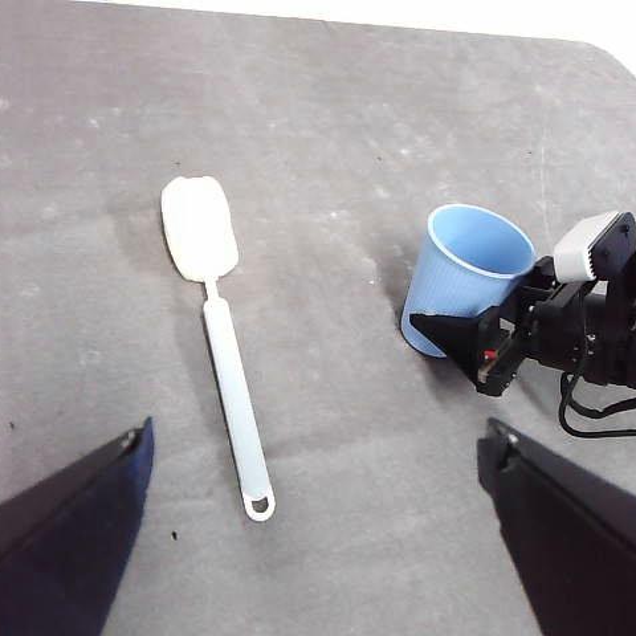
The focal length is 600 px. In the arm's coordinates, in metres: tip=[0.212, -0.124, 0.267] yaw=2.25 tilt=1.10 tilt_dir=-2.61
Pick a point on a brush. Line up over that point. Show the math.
Brush: at (224, 371)
Going straight down, the gripper lands: below the picture
Gap right in the picture ≈ -0.004 m
Gap up in the picture ≈ 0.183 m
Picture right, in the arm's axes = (cos(yaw), sin(yaw)) = (cos(2.25), sin(2.25)) = (-0.628, 0.778)
Picture up, in the arm's axes = (-sin(yaw), cos(yaw)) = (-0.778, -0.628)
Move = gap right × picture right + gap up × picture up = -0.004 × (-0.628, 0.778) + 0.183 × (-0.778, -0.628) = (-0.140, -0.118) m
New position = tip + move = (0.212, -0.124) + (-0.140, -0.118) = (0.072, -0.242) m
Length of the move = √((-0.140)² + (-0.118)²) = 0.183 m
Lined up already (within 0.02 m)? 0.183 ≥ 0.02, so no
